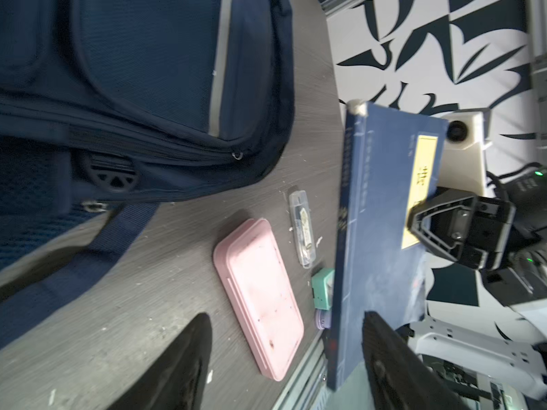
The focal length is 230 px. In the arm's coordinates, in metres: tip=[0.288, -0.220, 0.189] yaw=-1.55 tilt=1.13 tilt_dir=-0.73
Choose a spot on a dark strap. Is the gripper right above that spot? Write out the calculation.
Dark strap: at (20, 315)
Going straight down, the gripper lands at: (113, 296)
Offset right in the image ~ -0.052 m
Offset up in the image ~ -0.004 m
Image right, in the arm's axes = (cos(yaw), sin(yaw)) = (cos(-1.55), sin(-1.55)) = (0.021, -1.000)
Image up, in the arm's axes = (-sin(yaw), cos(yaw)) = (1.000, 0.021)
Move = offset right * image right + offset up * image up = -0.052 * (0.021, -1.000) + (-0.004) * (1.000, 0.021) = (-0.005, 0.052) m
Goal = tip + move = (0.288, -0.220) + (-0.005, 0.052) = (0.283, -0.168) m
Length of the move = sqrt((-0.005)**2 + 0.052**2) = 0.052 m
Lined up (within 0.02 m)? 0.052 >= 0.02, so no
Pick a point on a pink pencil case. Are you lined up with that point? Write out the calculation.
Pink pencil case: at (248, 259)
Going straight down, the gripper lands at: (113, 296)
Offset right in the image ~ 0.126 m
Offset up in the image ~ 0.028 m
Image right, in the arm's axes = (cos(yaw), sin(yaw)) = (cos(-1.55), sin(-1.55)) = (0.021, -1.000)
Image up, in the arm's axes = (-sin(yaw), cos(yaw)) = (1.000, 0.021)
Move = offset right * image right + offset up * image up = 0.126 * (0.021, -1.000) + 0.028 * (1.000, 0.021) = (0.031, -0.125) m
Goal = tip + move = (0.288, -0.220) + (0.031, -0.125) = (0.319, -0.345) m
Length of the move = sqrt(0.031**2 + (-0.125)**2) = 0.129 m
Lined up (within 0.02 m)? 0.129 >= 0.02, so no
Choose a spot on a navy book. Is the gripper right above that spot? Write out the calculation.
Navy book: at (394, 141)
Going straight down, the gripper lands at: (113, 296)
Offset right in the image ~ 0.071 m
Offset up in the image ~ 0.098 m
Image right, in the arm's axes = (cos(yaw), sin(yaw)) = (cos(-1.55), sin(-1.55)) = (0.021, -1.000)
Image up, in the arm's axes = (-sin(yaw), cos(yaw)) = (1.000, 0.021)
Move = offset right * image right + offset up * image up = 0.071 * (0.021, -1.000) + 0.098 * (1.000, 0.021) = (0.099, -0.069) m
Goal = tip + move = (0.288, -0.220) + (0.099, -0.069) = (0.387, -0.289) m
Length of the move = sqrt(0.099**2 + (-0.069)**2) = 0.121 m
Lined up (within 0.02 m)? 0.121 >= 0.02, so no
